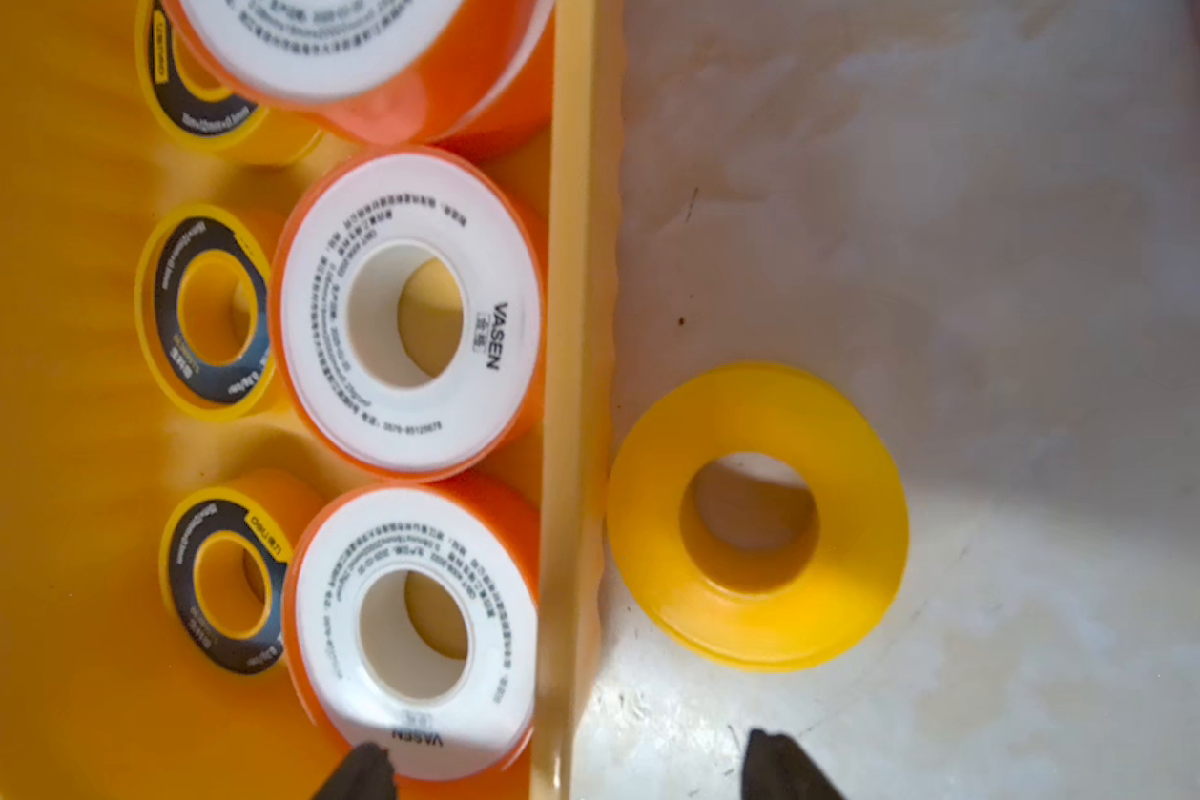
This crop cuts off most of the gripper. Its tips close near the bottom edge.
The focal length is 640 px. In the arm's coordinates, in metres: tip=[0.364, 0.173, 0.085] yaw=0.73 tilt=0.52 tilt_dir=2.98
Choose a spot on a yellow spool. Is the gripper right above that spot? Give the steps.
Yellow spool: at (779, 610)
Spot straight below the gripper: (673, 607)
Gap right in the image ≈ 0.027 m
Gap up in the image ≈ 0.011 m
Image right, in the arm's axes = (cos(yaw), sin(yaw)) = (cos(0.73), sin(0.73)) = (0.745, 0.667)
Image up, in the arm's axes = (-sin(yaw), cos(yaw)) = (-0.667, 0.745)
Move = gap right * image right + gap up * image up = 0.027 * (0.745, 0.667) + 0.011 * (-0.667, 0.745) = (0.013, 0.026) m
Target = tip + move = (0.364, 0.173) + (0.013, 0.026) = (0.377, 0.199) m
Distance to move = sqrt(0.013^2 + 0.026^2) = 0.029 m
Lined up (within 0.02 m)? 0.029 >= 0.02, so no
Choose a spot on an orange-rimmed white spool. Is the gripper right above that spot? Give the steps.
Orange-rimmed white spool: at (385, 54)
Spot straight below the gripper: (673, 607)
Gap right in the image ≈ -0.042 m
Gap up in the image ≈ 0.109 m
Image right, in the arm's axes = (cos(yaw), sin(yaw)) = (cos(0.73), sin(0.73)) = (0.745, 0.667)
Image up, in the arm's axes = (-sin(yaw), cos(yaw)) = (-0.667, 0.745)
Move = gap right * image right + gap up * image up = -0.042 * (0.745, 0.667) + 0.109 * (-0.667, 0.745) = (-0.104, 0.053) m
Target = tip + move = (0.364, 0.173) + (-0.104, 0.053) = (0.260, 0.226) m
Distance to move = sqrt((-0.104)^2 + 0.053^2) = 0.117 m
Lined up (within 0.02 m)? 0.117 >= 0.02, so no
